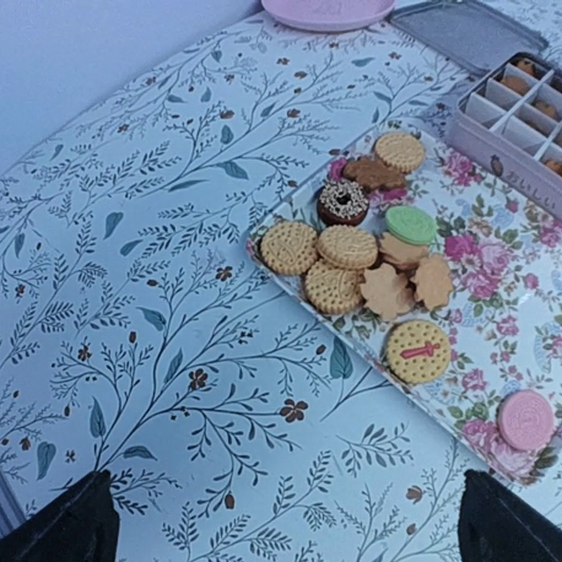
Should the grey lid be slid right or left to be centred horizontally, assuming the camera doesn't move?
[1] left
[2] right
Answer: [1]
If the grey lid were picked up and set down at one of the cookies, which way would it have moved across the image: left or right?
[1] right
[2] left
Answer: [2]
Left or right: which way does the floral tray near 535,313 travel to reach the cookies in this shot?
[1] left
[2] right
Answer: [1]
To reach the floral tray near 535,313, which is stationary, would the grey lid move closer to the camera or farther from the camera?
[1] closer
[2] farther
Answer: [1]
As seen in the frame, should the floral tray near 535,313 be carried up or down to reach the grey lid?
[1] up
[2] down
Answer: [1]
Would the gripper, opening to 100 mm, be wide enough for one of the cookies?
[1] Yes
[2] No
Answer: [1]
